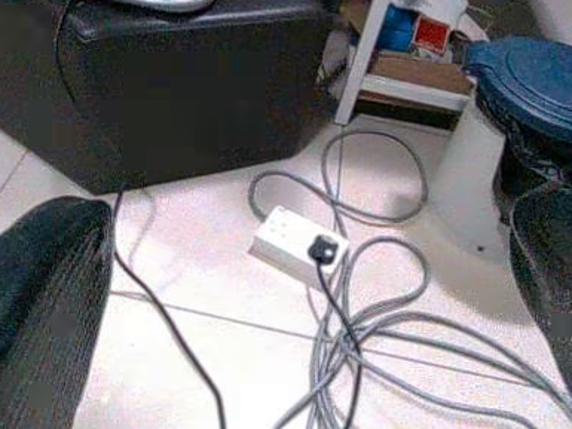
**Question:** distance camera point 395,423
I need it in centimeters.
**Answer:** roughly 84.7 cm

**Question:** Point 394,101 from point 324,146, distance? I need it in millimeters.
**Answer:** roughly 179 mm

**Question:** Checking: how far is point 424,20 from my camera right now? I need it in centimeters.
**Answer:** roughly 119.8 cm

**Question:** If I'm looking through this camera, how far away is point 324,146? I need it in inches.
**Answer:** roughly 47.1 in

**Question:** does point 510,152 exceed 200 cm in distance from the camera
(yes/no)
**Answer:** no

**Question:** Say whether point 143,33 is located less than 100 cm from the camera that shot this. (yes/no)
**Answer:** yes

